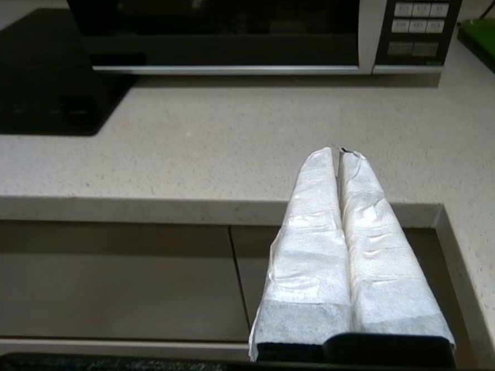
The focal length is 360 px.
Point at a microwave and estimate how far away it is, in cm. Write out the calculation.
Location: (176, 27)
Opposite edges: (78, 26), (454, 26)
Size in the image = 454 - 78 = 376 px
True size: about 47.4 cm
Depth = focal length * true size / size in the image = 360 * 47.4 / 376 = 45.4 cm
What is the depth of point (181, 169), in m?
0.387
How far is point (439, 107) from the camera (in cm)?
47.3
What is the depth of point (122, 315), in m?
0.546
